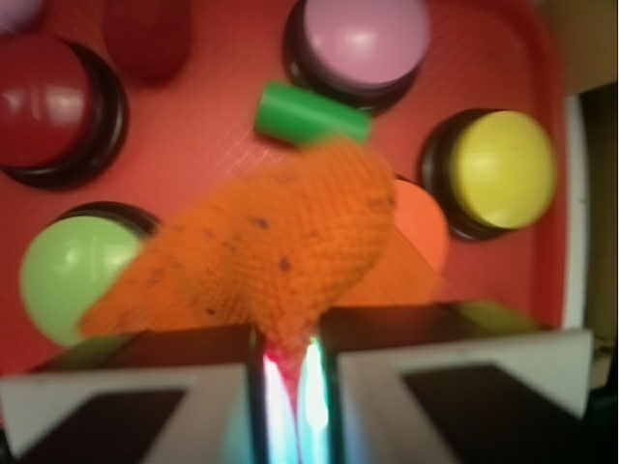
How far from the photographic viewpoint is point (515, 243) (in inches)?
8.82

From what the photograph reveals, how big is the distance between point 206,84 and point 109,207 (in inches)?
3.57

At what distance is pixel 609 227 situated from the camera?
0.744 feet

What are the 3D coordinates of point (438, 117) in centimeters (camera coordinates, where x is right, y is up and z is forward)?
(9.7, 8.0, 20.9)

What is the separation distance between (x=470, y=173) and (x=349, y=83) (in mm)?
85

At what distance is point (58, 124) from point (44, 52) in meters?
0.037

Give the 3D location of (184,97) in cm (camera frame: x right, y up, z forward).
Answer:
(-6.5, 8.3, 18.6)

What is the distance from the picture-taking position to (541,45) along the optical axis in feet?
0.674

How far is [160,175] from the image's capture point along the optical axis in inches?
7.33

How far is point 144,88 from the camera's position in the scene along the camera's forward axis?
183 millimetres

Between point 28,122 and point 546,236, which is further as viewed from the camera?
point 546,236

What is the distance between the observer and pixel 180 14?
16.0cm

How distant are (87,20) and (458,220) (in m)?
0.259

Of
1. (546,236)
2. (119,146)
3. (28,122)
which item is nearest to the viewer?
(28,122)

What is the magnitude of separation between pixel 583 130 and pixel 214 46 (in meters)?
0.290

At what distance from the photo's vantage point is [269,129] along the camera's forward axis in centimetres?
17.5

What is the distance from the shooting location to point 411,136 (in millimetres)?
208

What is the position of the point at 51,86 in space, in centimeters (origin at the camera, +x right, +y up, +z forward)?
(-11.9, 7.4, 14.6)

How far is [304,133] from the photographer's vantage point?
173mm

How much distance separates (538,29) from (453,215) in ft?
0.501

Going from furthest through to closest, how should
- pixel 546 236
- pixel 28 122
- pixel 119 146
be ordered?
pixel 546 236
pixel 119 146
pixel 28 122

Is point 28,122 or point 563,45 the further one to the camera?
point 563,45

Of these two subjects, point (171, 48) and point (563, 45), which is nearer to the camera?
point (171, 48)
